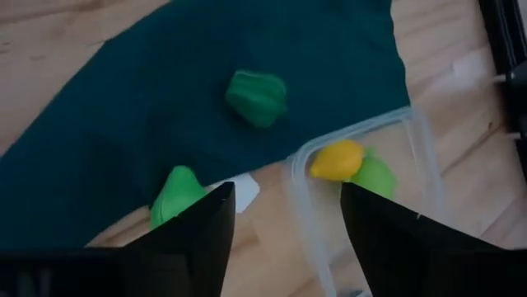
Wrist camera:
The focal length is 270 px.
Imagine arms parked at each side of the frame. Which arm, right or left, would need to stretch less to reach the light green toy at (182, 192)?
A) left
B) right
A
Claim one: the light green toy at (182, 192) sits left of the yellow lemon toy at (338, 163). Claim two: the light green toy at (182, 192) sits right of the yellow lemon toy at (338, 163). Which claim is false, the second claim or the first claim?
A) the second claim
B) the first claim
A
